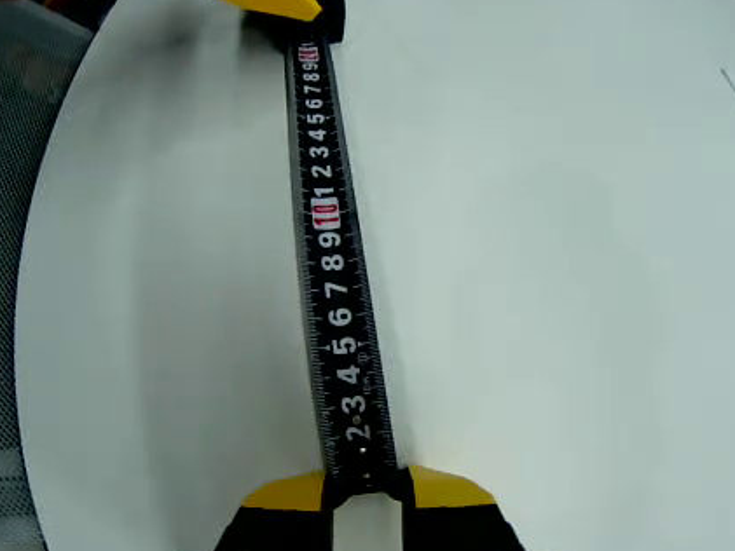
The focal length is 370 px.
the black tape measure - width - 2 cm
estimated depth of the black tape measure - 12 cm
